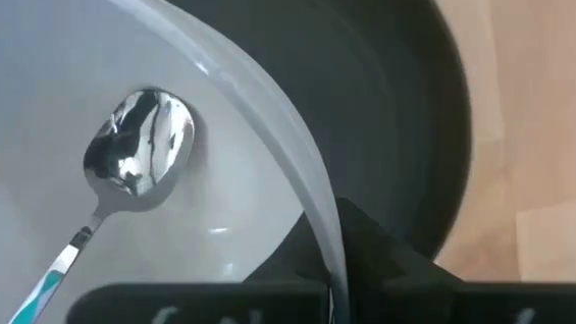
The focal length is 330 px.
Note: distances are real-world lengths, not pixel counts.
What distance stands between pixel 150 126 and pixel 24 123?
0.167 feet

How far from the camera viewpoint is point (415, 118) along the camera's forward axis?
18.6 centimetres

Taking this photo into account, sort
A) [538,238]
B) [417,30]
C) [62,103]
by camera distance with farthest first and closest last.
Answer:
[538,238] → [417,30] → [62,103]

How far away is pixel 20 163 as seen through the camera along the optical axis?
150mm

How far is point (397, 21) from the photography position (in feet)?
0.586

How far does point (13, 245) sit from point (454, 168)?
22.7 cm

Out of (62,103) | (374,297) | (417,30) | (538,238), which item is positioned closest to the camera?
(374,297)

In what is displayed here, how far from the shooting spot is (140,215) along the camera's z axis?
0.539 ft

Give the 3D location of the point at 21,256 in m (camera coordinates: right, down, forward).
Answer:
(-0.122, 0.043, 0.155)

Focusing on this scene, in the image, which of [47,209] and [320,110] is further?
[320,110]

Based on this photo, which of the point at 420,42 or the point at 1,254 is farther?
the point at 420,42

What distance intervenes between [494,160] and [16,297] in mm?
259

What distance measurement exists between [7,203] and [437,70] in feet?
0.727

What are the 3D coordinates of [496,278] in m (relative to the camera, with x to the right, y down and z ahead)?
(0.137, 0.076, 0.211)

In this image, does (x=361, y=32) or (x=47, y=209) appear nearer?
(x=47, y=209)

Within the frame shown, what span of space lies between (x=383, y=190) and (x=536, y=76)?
0.344 ft

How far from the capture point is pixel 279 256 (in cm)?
6.9

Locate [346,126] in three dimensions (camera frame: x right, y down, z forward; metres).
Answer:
(0.034, -0.020, 0.192)

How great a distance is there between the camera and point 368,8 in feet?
0.587

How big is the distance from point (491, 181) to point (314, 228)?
0.536 ft

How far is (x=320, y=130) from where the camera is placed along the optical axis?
0.195 m

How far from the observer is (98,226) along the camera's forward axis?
0.533 feet

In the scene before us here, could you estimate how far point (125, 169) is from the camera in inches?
6.26
